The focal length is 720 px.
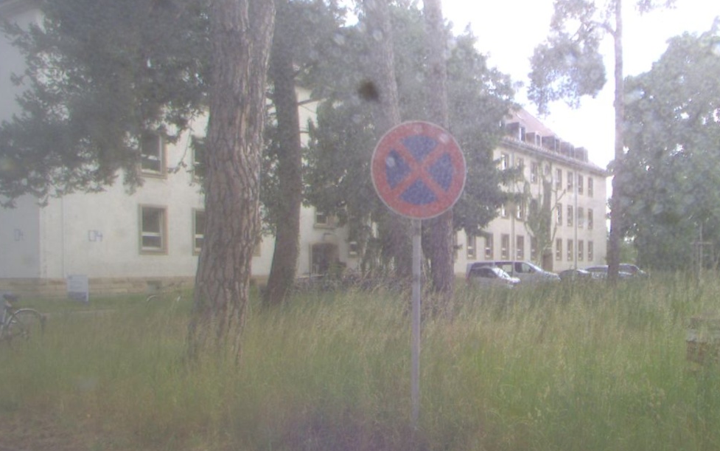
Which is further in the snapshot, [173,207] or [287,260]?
[173,207]

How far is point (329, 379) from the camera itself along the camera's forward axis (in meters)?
5.16

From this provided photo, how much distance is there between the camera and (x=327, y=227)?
147ft

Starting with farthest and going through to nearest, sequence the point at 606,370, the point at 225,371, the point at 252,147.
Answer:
the point at 252,147 → the point at 225,371 → the point at 606,370

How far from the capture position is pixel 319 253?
4744 cm

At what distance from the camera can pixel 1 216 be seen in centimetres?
3340

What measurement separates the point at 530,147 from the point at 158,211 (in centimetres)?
3986

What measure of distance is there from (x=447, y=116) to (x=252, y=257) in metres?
6.48

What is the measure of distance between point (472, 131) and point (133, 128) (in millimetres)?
20307

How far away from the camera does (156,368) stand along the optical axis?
263 inches

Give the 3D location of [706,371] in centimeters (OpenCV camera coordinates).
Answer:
(227, 91, 446)

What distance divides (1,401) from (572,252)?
238ft

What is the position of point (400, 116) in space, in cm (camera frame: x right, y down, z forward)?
(64, -159, 1123)

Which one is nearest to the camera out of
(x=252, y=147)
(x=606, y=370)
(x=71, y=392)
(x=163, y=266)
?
(x=606, y=370)

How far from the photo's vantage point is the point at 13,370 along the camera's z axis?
8.43 meters

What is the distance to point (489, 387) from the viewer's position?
4.99 metres

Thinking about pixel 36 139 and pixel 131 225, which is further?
pixel 131 225

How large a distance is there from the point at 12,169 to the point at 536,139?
58836mm

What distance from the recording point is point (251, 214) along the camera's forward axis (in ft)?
24.3

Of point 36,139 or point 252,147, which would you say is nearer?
point 252,147

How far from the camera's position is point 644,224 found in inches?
1709

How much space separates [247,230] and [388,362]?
2.37 meters

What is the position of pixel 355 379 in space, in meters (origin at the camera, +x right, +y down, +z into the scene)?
(-0.02, 1.04, 5.11)
